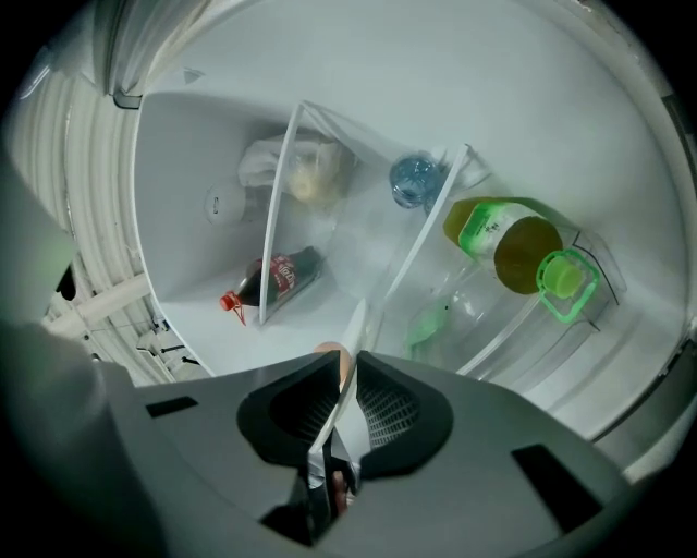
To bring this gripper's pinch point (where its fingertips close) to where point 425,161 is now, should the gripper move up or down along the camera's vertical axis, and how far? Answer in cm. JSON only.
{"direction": "up", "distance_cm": 21.2}

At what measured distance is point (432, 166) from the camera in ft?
0.621

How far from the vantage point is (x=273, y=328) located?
340 mm

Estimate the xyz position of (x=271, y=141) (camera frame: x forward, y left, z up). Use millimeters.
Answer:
(255, 153, 267)

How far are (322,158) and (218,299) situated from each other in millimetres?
392

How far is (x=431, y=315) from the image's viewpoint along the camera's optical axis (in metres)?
0.365

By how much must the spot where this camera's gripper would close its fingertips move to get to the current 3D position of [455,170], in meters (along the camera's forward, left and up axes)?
(0.024, -0.114, 0.158)

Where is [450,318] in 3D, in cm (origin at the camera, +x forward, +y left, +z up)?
(35.8, -24.9, -10.6)

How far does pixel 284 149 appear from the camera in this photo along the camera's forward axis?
0.171m

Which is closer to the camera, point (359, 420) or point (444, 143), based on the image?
point (444, 143)

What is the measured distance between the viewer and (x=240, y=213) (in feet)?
1.180

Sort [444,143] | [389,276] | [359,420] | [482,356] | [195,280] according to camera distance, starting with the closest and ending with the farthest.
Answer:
[444,143], [482,356], [359,420], [195,280], [389,276]

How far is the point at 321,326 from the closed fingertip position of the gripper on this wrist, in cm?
30.4

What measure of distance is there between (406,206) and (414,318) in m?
0.316

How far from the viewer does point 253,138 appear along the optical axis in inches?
10.52

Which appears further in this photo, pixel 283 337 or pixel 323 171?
pixel 283 337

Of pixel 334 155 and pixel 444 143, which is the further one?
pixel 334 155

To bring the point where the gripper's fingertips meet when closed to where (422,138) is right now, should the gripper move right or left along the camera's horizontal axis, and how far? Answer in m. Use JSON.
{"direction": "right", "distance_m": 0.096}

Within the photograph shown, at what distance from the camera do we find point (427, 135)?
143mm

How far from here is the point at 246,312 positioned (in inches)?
13.55

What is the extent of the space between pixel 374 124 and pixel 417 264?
35.9 cm

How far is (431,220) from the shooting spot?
0.157 metres

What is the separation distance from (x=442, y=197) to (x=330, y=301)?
15.91 inches

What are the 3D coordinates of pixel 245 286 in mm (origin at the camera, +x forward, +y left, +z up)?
(299, 208, -22)

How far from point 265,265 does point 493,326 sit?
1.774 feet

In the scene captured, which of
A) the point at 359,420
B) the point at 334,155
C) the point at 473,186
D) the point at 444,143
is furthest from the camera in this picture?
the point at 334,155

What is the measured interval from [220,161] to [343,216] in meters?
0.337
